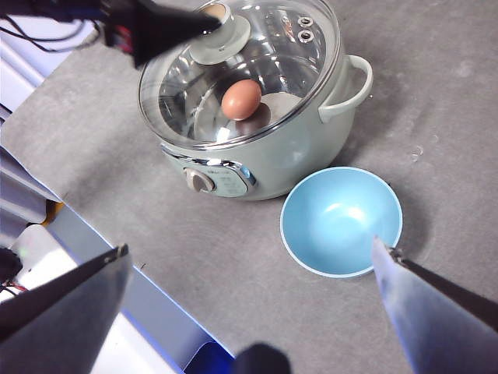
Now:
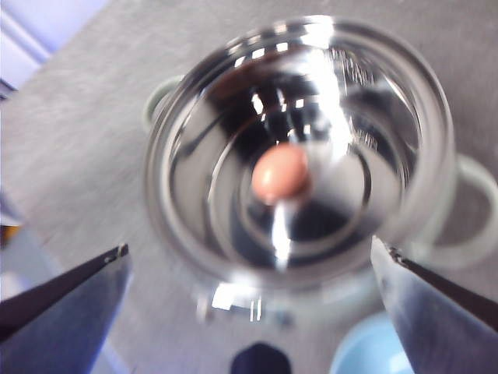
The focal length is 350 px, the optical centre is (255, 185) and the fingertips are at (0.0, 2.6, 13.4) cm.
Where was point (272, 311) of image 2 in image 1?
[238, 163]
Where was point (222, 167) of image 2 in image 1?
[204, 105]
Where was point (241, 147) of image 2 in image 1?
[217, 93]
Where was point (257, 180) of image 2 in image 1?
[227, 103]
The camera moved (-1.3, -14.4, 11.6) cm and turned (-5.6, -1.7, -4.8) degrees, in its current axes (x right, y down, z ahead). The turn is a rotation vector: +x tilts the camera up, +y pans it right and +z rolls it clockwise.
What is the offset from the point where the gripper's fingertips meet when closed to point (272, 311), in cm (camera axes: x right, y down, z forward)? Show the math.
Match in image 1: (238, 163)
Lens distortion: small
Without the rotation = (238, 163) rotated by (5.6, 1.7, 4.8) degrees = (252, 127)
Parallax in y = 127 - 311 = -184 px
Pixels from centre = 127 - 185 = -58 px
Depth = (focal length * move down - pixels from centre * move ahead) / parallax = (350 * (-14.4) - (-58) * 11.6) / (-184) = (-5040 - (-672.8)) / (-184) = -4367.2 / (-184) = 23.7 cm
Right of the camera = (x - centre x) * depth / focal length = (272 - 255) * 23.7 / 350 = 1.2 cm
Down from the camera = (y - centre y) * depth / focal length = (311 - 185) * 23.7 / 350 = 8.5 cm
From the fingertips = (right, down, depth) - fingertips = (1.2, 8.5, 23.7) - (0.0, 2.6, 13.4) = (1.2, 5.9, 10.3) cm
Between the fingers? no
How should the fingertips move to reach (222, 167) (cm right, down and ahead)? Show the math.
Match in image 1: (204, 105)
Lens distortion: small
Without the rotation = (204, 105) rotated by (5.6, 1.7, 4.8) degrees = (222, 65)
Parallax in y = 65 - 167 = -102 px
Pixels from centre = 65 - 185 = -120 px
Depth = (focal length * move down - pixels from centre * move ahead) / parallax = (350 * (-14.4) - (-120) * 11.6) / (-102) = (-5040 - (-1392)) / (-102) = -3648 / (-102) = 35.8 cm
Right of the camera = (x - centre x) * depth / focal length = (222 - 255) * 35.8 / 350 = -3.4 cm
Down from the camera = (y - centre y) * depth / focal length = (167 - 185) * 35.8 / 350 = -1.8 cm
From the fingertips = (right, down, depth) - fingertips = (-3.4, -1.8, 35.8) - (0.0, 2.6, 13.4) = (-3.4, -4.4, 22.4) cm
Between the fingers? no
